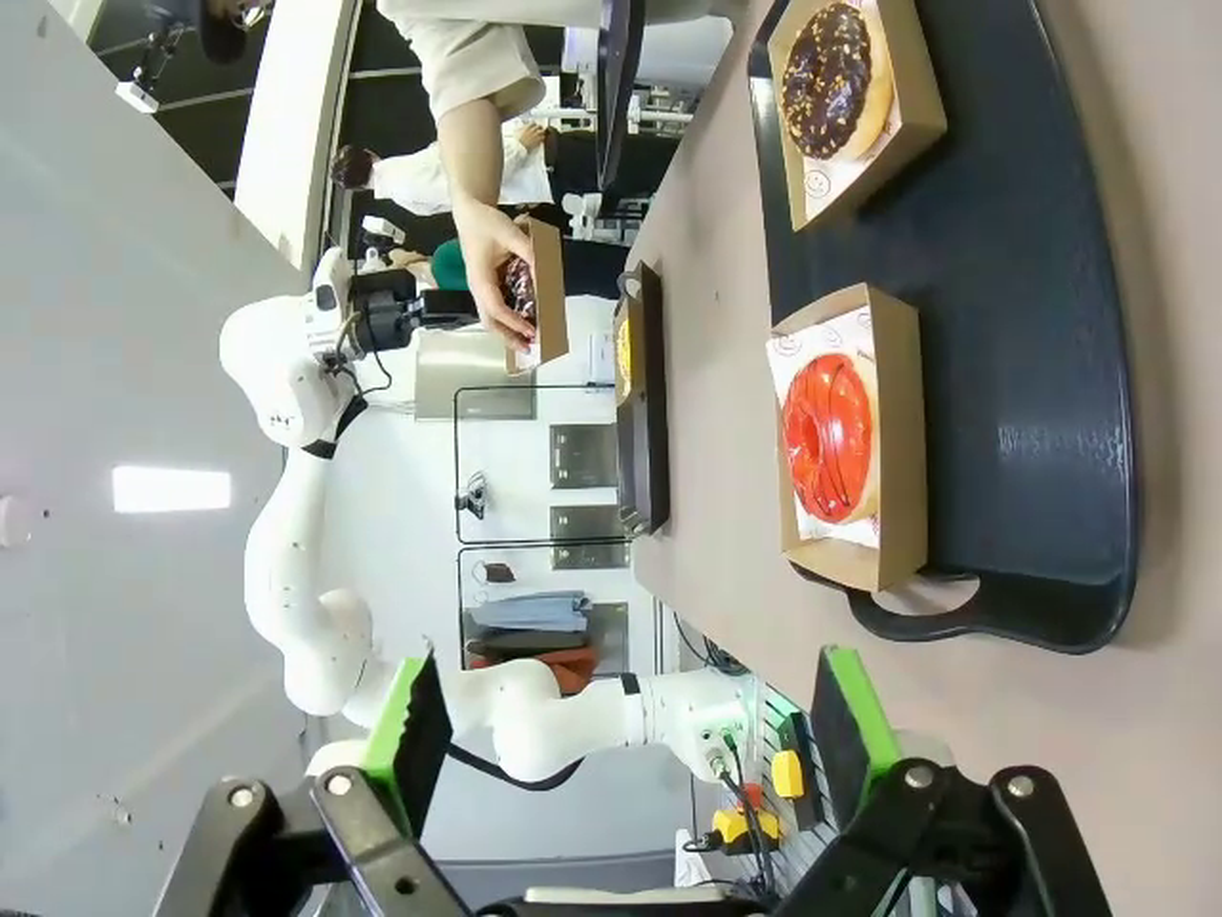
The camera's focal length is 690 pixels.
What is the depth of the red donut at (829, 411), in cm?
35.7
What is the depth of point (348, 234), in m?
4.221
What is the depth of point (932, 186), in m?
0.284
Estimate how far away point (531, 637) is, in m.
4.069
